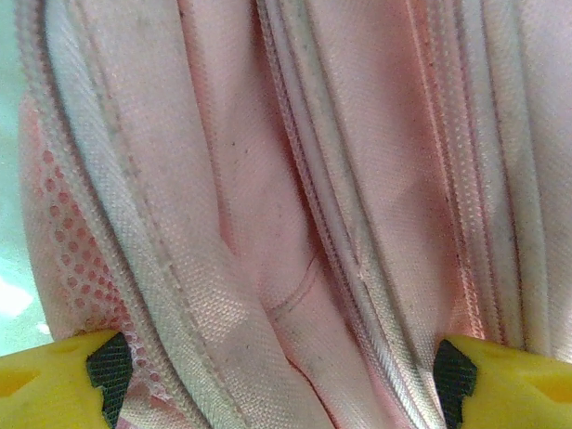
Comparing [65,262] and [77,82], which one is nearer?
[77,82]

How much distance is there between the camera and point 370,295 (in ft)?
0.297

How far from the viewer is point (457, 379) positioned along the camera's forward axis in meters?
0.084

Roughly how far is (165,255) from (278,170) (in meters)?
0.035

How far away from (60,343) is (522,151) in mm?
108

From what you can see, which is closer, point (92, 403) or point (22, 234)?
point (92, 403)

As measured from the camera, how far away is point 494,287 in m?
0.085

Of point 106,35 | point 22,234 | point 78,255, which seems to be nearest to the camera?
point 106,35

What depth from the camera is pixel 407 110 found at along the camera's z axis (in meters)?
0.082

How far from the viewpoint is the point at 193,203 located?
76 millimetres

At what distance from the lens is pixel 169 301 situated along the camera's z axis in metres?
0.074

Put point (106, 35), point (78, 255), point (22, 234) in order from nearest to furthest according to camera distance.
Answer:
1. point (106, 35)
2. point (78, 255)
3. point (22, 234)

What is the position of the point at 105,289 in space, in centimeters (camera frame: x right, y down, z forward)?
(-4.5, 1.9, 8.9)

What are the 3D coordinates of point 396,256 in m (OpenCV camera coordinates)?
(0.026, 0.010, 0.087)

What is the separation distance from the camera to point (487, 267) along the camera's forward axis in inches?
3.35

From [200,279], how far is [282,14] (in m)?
0.057

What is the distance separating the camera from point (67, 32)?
63mm

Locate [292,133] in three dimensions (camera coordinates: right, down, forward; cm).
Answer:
(0.1, -1.9, 8.7)

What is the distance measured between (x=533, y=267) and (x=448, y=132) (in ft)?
0.114

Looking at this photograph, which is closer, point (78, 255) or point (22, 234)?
point (78, 255)

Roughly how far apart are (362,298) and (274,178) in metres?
0.037

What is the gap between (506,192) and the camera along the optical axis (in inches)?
3.09

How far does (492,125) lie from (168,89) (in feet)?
0.215
